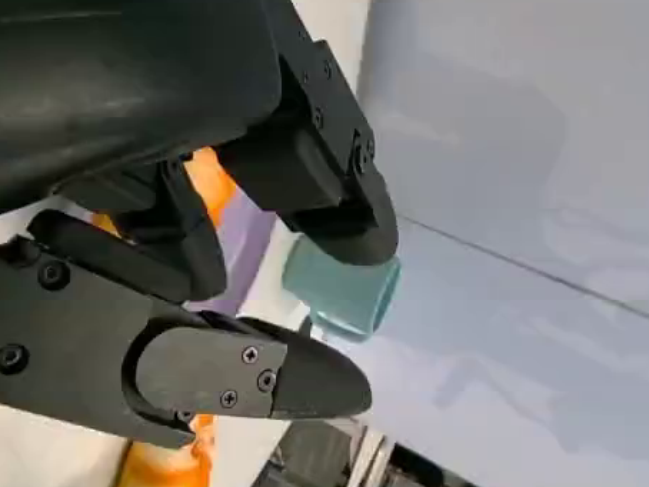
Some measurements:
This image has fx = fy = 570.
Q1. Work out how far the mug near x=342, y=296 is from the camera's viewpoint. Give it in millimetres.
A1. ~515 millimetres

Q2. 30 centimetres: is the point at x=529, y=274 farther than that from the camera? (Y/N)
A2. Y

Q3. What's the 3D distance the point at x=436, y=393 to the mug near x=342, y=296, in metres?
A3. ~0.286 metres

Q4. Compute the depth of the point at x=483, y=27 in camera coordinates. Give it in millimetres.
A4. ~481 millimetres

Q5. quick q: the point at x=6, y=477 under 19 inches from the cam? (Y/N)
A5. Y

